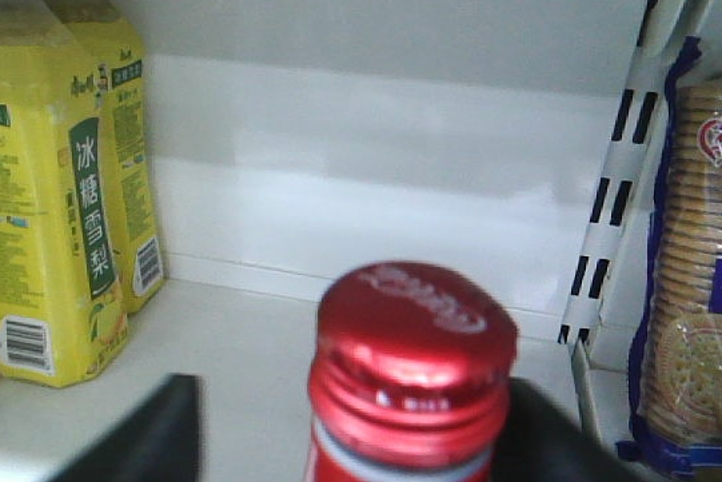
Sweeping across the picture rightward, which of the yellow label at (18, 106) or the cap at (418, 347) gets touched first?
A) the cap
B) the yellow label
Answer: B)
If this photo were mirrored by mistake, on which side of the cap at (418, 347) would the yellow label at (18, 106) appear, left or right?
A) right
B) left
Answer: A)
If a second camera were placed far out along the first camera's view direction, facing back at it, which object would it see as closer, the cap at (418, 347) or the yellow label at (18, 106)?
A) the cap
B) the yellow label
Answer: B)
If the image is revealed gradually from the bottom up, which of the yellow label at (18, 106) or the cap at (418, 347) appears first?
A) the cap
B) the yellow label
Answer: A)
